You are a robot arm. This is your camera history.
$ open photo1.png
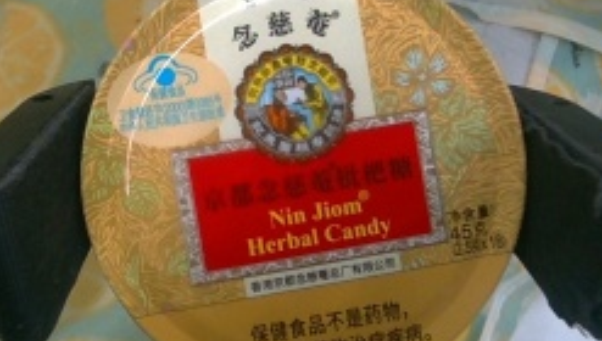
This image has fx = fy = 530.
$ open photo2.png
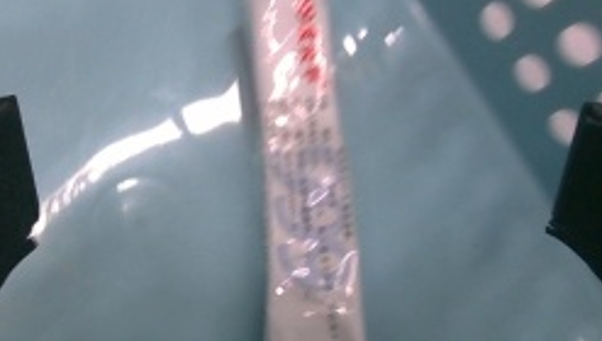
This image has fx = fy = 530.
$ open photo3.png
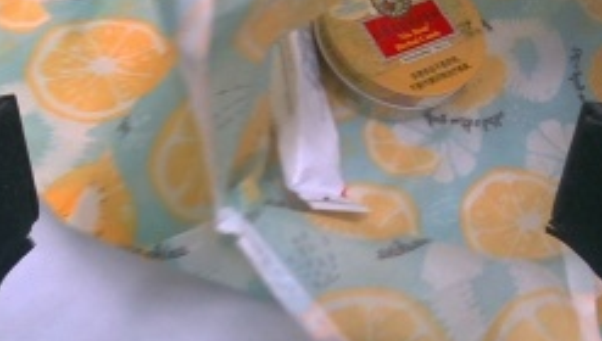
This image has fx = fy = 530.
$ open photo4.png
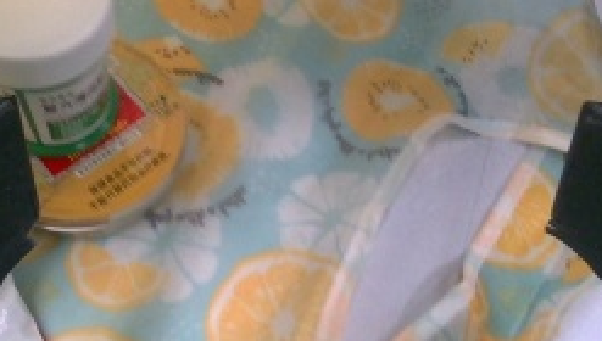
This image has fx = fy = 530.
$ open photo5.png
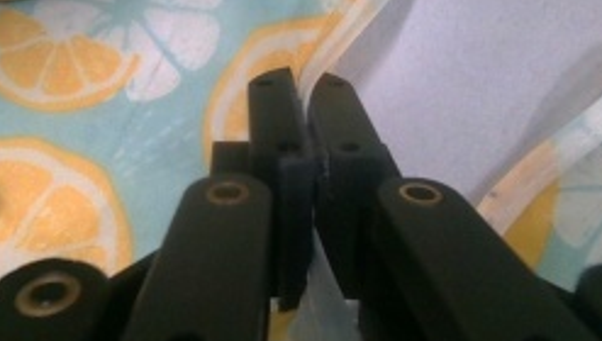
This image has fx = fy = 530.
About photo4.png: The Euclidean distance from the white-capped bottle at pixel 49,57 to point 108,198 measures 54 millimeters.
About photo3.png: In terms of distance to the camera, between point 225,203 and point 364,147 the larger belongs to point 364,147.
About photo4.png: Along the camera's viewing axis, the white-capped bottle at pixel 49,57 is 121 millimeters out.
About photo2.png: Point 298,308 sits 112 millimeters from the camera.
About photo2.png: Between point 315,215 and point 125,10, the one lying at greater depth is point 125,10.
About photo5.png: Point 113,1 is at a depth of 110 millimeters.
